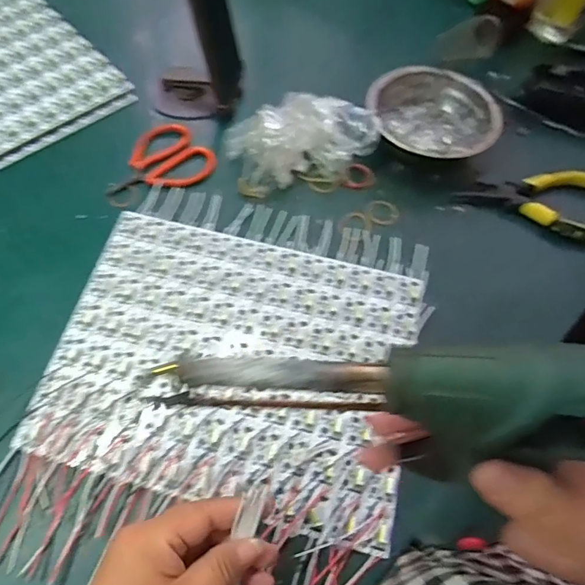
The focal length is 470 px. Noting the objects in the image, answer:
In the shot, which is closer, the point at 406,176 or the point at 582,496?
the point at 582,496

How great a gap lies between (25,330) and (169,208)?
0.18 metres

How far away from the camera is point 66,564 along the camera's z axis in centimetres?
28.3

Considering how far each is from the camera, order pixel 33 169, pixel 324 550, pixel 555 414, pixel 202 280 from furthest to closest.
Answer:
1. pixel 33 169
2. pixel 202 280
3. pixel 324 550
4. pixel 555 414

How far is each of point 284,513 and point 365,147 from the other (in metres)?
0.35

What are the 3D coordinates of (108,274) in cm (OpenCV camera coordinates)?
(-16.9, -1.4, 41.1)

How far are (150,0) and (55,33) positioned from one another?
246mm

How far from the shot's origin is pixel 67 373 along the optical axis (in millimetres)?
356

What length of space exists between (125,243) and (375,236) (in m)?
0.24

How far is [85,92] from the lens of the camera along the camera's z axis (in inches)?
20.17

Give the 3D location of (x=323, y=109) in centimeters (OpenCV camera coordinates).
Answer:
(2.4, -17.6, 50.4)

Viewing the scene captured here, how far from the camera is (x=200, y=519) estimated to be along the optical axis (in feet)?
0.74

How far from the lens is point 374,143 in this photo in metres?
0.49

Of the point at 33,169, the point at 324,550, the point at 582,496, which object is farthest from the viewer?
the point at 33,169

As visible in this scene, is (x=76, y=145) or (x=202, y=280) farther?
(x=76, y=145)

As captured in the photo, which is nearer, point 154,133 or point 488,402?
point 488,402

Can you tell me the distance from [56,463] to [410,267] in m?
0.34

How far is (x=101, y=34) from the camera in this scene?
0.73m

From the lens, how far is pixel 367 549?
1.057 ft

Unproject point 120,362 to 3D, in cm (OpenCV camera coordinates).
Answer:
(-14.5, 6.0, 36.7)

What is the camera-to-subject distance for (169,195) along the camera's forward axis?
46.1cm

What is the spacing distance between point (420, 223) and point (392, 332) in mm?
131

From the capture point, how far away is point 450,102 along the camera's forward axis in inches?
21.52
